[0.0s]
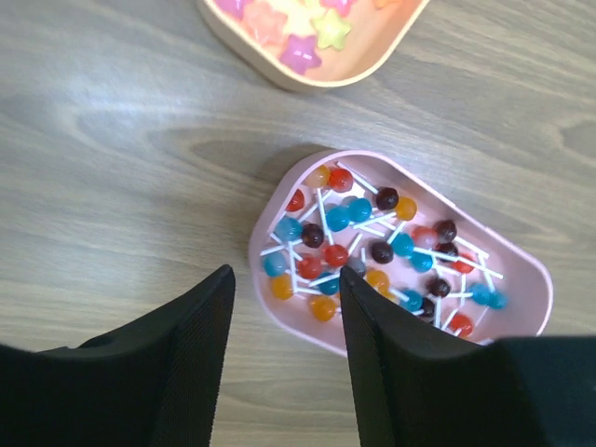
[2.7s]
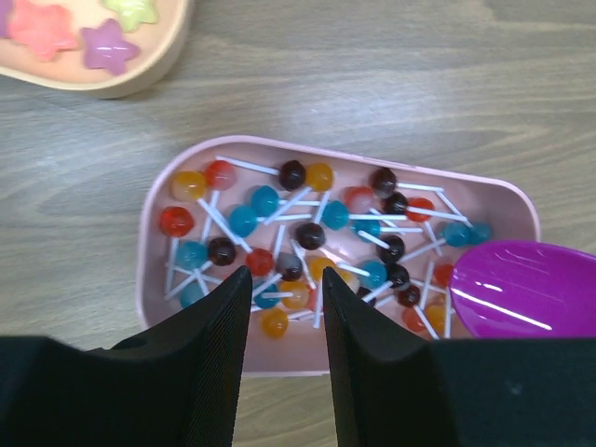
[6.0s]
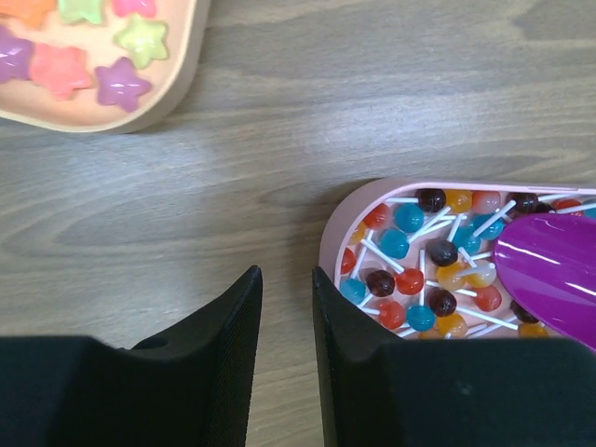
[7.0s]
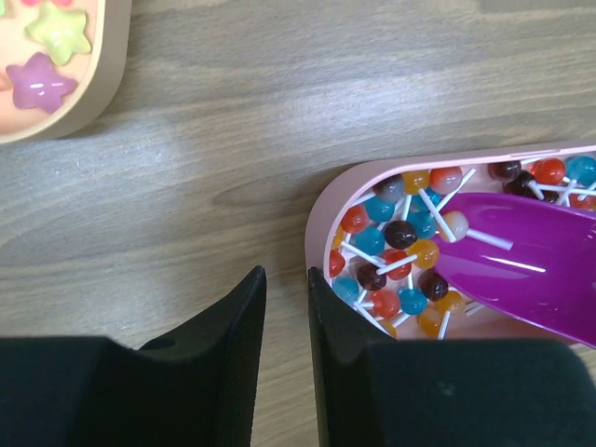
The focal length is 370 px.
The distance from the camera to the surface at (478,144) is 0.19 m.
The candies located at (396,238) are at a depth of 0.16 m.
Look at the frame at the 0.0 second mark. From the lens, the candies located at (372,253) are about 0.22 m away.
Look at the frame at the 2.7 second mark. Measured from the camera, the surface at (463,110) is 0.21 m away.
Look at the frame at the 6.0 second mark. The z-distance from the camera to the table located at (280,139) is 0.18 m.
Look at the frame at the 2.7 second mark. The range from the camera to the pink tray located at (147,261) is 0.16 m.
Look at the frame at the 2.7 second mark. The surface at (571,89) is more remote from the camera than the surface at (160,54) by 0.10 m.
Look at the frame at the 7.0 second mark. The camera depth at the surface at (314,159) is 0.17 m.
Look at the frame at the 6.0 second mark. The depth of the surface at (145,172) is 0.17 m.
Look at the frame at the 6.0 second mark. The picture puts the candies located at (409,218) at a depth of 0.18 m.
